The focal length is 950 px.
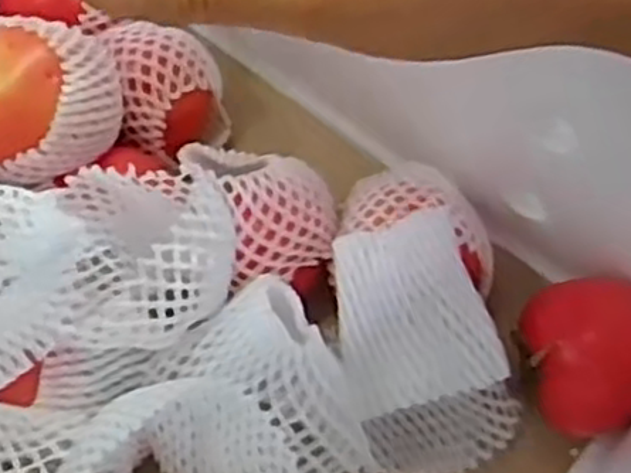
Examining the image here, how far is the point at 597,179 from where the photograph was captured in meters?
0.397

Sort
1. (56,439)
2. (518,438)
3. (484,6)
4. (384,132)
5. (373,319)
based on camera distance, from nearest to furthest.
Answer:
(484,6), (56,439), (373,319), (518,438), (384,132)

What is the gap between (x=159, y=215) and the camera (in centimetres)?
43.9

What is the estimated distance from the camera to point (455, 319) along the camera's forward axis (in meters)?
0.416

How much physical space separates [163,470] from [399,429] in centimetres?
11.1

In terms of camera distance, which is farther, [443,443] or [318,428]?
[443,443]

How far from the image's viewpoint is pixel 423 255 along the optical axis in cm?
41.5

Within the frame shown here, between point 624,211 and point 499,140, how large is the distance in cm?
7.2

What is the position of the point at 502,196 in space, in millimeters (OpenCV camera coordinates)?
(93, -20, 470)

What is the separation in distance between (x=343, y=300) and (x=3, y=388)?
145mm

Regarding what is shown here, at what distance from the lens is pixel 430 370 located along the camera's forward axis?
1.358 feet

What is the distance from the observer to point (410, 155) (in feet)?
1.660

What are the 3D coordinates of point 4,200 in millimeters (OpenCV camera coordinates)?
(-127, -15, 391)

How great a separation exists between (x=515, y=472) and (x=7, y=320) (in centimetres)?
24.4

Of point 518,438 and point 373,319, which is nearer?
point 373,319

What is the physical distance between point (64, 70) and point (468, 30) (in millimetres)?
265

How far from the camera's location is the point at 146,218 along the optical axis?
438mm

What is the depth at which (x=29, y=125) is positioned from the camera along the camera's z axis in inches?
16.89

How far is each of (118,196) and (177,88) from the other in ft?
0.253

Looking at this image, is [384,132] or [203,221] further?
[384,132]

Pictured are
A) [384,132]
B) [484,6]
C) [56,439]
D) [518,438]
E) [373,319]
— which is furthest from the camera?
[384,132]

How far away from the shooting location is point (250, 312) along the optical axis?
405mm

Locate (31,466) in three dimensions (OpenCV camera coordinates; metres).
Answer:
(-0.103, 0.084, 0.350)
